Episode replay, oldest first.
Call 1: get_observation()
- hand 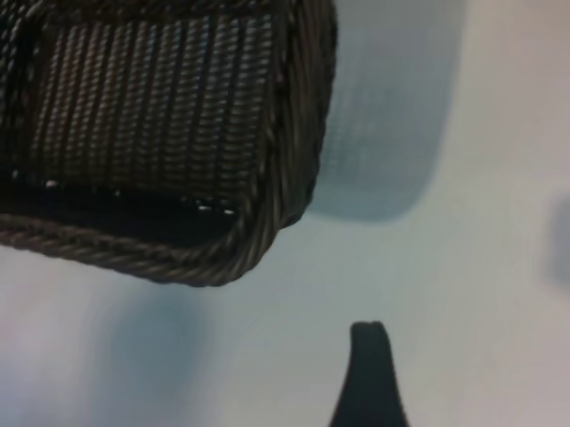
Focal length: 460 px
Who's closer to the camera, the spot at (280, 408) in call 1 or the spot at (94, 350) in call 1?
the spot at (280, 408) in call 1
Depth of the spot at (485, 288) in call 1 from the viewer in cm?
28.7 cm
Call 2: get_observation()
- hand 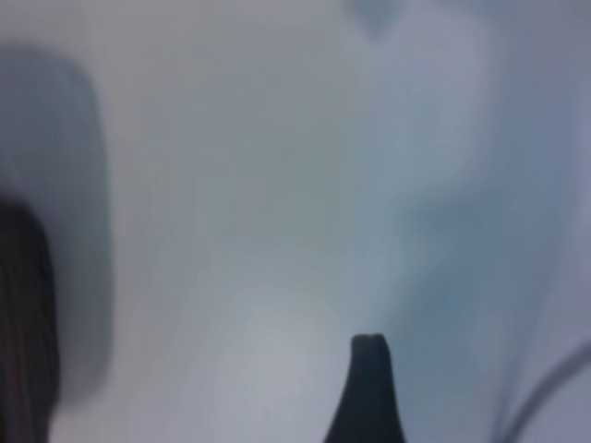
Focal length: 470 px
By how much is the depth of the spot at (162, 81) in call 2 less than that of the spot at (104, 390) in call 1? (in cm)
8.0 cm
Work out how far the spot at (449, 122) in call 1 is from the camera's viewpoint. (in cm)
34.4 cm
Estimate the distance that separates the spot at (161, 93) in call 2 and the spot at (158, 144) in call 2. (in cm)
3.2 cm
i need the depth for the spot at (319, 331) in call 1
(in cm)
32.2 cm
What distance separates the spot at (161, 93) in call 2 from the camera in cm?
30.1 cm
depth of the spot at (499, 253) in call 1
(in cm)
29.3 cm
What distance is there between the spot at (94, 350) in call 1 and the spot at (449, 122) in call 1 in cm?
35.0 cm
